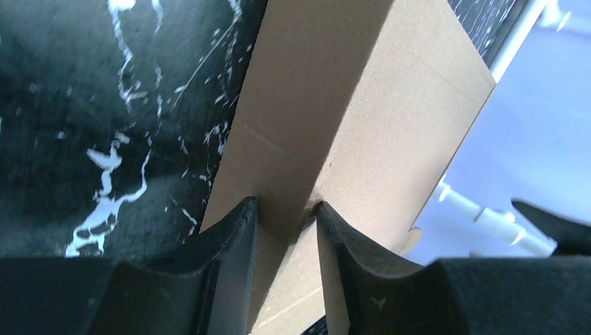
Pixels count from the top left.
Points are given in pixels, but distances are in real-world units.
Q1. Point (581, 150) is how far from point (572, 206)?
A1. In the real scene, point (572, 206) and point (581, 150) are separated by 11.0 cm, point to point.

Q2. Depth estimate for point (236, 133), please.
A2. Along the camera's viewing axis, point (236, 133) is 15.0 cm out.

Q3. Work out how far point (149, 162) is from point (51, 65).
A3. The actual distance between point (149, 162) and point (51, 65) is close to 5.3 cm.

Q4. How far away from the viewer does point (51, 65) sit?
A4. Point (51, 65) has a depth from the camera of 9.3 cm.

